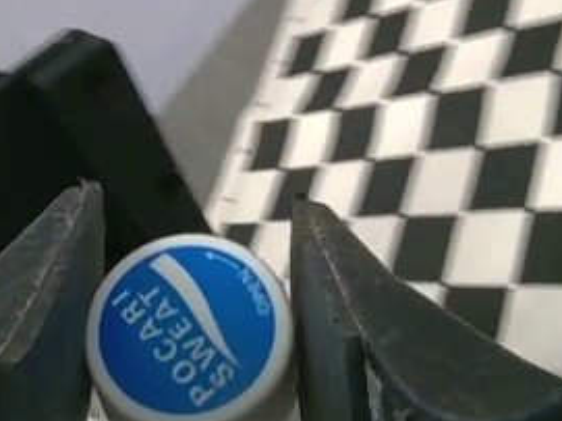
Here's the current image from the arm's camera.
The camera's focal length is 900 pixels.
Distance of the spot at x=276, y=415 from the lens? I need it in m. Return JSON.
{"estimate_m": 0.130}
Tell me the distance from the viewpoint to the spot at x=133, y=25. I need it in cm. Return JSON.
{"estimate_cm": 76.8}
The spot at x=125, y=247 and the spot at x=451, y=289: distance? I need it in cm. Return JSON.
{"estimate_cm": 22.8}
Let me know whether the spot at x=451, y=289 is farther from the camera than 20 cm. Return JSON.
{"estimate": true}
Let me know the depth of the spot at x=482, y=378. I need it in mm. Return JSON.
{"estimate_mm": 79}
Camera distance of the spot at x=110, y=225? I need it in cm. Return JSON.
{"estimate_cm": 23.0}
